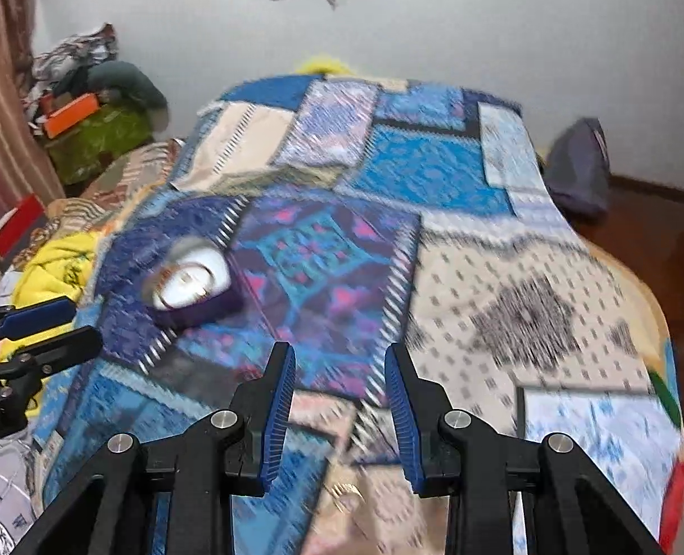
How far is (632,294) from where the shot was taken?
10.55 inches

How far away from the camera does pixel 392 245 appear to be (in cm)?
34.5

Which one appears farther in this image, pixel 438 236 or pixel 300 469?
pixel 438 236

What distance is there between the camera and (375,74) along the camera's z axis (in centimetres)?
130.2

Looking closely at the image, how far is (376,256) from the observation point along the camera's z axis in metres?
0.337

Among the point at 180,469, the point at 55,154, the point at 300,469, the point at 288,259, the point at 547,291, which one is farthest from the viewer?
the point at 55,154

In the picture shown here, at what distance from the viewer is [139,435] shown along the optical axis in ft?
0.737

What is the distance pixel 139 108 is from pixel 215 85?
0.470 metres

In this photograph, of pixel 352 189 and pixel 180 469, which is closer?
pixel 180 469

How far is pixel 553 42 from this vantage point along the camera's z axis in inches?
39.00

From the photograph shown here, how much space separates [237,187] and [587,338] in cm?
45.2

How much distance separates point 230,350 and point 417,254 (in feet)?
0.645

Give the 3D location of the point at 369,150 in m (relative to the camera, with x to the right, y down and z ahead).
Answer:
(0.053, -0.242, 0.633)

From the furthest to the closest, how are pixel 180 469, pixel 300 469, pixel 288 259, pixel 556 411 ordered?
pixel 288 259 > pixel 300 469 > pixel 556 411 > pixel 180 469

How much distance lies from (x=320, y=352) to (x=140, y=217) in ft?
1.162

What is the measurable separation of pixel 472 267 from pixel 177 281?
0.294m

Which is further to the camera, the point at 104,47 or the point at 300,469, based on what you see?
the point at 104,47

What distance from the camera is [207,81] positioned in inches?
55.57

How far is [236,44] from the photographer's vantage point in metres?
1.265

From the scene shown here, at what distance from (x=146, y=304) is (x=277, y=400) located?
0.858ft

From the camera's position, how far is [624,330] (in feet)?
0.771

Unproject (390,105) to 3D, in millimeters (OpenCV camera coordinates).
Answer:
(107, -374, 689)

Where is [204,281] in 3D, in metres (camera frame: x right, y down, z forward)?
(-0.136, 0.005, 0.324)
